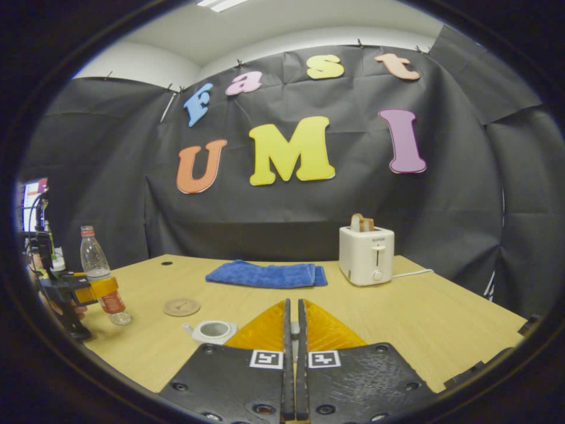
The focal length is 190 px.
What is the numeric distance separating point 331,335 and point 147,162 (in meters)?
1.39

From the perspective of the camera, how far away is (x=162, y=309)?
0.32 meters

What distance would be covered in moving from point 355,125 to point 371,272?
24.72 inches

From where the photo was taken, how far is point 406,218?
0.60 m

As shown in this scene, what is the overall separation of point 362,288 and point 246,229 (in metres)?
0.52

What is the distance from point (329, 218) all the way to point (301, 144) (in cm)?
36.0

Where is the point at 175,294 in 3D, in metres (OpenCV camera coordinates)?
(-0.303, 0.255, 0.416)

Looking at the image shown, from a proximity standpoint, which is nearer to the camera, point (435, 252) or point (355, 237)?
point (355, 237)

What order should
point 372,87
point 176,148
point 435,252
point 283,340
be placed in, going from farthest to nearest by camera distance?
point 176,148
point 372,87
point 435,252
point 283,340

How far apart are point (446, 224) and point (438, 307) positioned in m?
0.43

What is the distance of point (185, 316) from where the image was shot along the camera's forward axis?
0.31 metres

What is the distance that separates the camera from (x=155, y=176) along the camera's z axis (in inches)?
38.73

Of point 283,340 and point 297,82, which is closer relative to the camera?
point 283,340

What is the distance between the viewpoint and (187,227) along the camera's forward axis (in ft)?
2.86

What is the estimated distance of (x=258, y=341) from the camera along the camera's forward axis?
81 mm

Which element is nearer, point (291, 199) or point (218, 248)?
point (291, 199)

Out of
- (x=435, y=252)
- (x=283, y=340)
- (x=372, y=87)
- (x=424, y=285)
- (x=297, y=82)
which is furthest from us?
(x=297, y=82)

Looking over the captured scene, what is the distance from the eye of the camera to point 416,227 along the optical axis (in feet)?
1.90

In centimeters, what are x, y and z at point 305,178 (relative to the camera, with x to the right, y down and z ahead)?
(8.9, -14.8, 71.6)

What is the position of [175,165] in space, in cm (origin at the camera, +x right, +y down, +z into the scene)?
(-63.8, -31.1, 96.7)

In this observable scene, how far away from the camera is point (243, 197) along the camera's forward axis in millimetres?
792

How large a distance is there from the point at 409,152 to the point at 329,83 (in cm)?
56.9

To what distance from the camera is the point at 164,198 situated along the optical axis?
93.3cm
